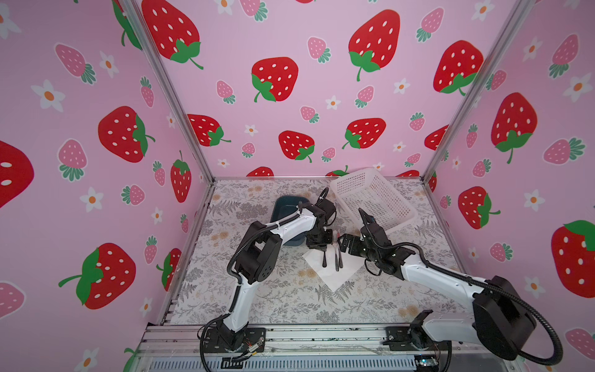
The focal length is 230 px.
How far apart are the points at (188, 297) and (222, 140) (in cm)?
70.1
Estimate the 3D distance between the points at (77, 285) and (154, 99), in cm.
64.0
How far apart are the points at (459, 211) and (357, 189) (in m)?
0.46
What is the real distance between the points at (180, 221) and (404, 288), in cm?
97.3
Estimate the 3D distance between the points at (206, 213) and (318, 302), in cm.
67.0
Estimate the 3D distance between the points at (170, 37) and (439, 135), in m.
1.17
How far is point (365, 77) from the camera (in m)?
0.88
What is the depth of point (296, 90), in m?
0.92
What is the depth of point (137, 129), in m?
0.75
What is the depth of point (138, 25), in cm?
72.2
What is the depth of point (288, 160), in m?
1.19
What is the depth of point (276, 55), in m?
0.82
